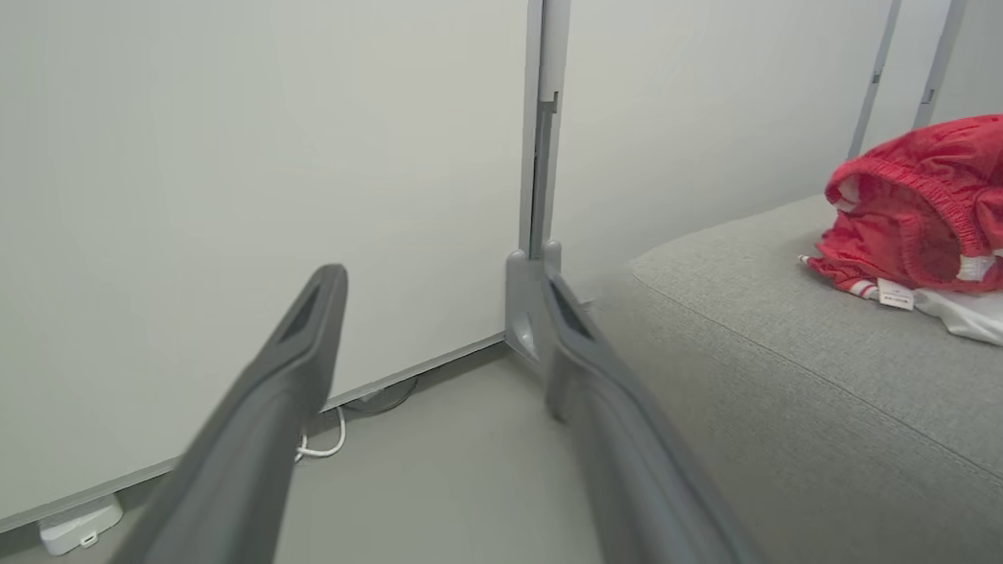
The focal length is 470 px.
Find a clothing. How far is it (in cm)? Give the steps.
Pixel: (938, 205)
Edge pixels: (936, 125), (936, 290)
Size in pixels = 290 − 125 = 165 px
Actual size ≈ 14.2 cm
Distance from the camera = focal length × actual size ÷ size in pixels = 470 × 14.2 ÷ 165 = 40.4 cm
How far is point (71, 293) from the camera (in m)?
0.512
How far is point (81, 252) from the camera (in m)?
0.504
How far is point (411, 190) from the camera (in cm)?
68.0
